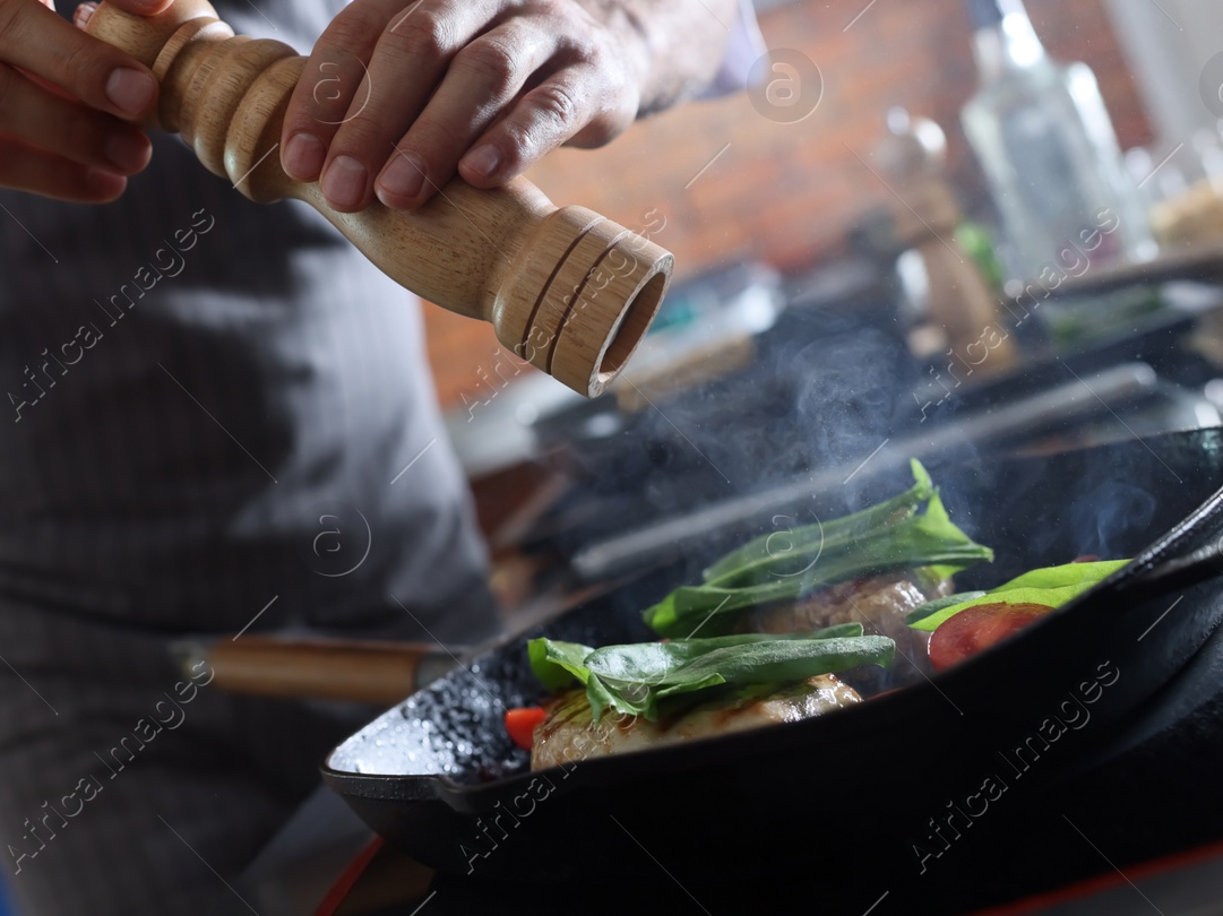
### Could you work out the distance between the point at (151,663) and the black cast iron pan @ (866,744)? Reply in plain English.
Estimated: 61 cm.

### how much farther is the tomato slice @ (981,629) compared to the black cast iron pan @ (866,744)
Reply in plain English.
My estimate is 9 cm.

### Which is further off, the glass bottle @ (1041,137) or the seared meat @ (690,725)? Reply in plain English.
The glass bottle is the more distant one.

